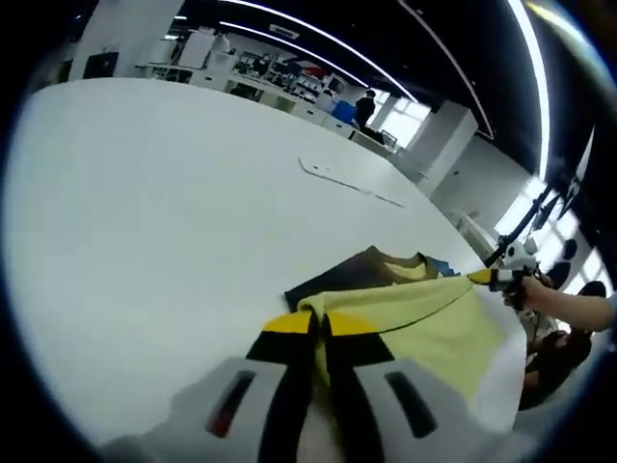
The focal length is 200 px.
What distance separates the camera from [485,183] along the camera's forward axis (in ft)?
11.384

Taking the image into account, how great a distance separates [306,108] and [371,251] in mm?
2173

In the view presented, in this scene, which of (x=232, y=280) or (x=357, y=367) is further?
(x=232, y=280)

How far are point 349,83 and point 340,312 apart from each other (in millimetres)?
7387

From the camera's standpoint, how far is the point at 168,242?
0.120m

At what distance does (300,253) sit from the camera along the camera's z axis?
18.5 cm

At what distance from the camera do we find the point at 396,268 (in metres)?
0.233

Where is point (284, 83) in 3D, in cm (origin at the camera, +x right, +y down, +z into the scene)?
(-92.4, -400.8, 465.9)

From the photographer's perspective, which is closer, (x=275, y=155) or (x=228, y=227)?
(x=228, y=227)

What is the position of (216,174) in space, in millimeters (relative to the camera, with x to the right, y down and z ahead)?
(-119, -61, 214)

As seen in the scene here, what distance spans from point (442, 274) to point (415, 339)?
168mm

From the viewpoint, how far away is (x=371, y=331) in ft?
0.291

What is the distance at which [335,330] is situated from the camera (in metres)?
0.091

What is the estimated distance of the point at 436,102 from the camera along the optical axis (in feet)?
12.907

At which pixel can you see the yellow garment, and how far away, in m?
[424,323], 0.171 m

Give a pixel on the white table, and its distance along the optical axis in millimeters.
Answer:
(154, 193), 142 millimeters

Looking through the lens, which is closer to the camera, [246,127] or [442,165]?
[246,127]

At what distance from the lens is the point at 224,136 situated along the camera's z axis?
30.5cm

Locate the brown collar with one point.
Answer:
(408, 261)

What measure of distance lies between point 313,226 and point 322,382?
16.3 centimetres
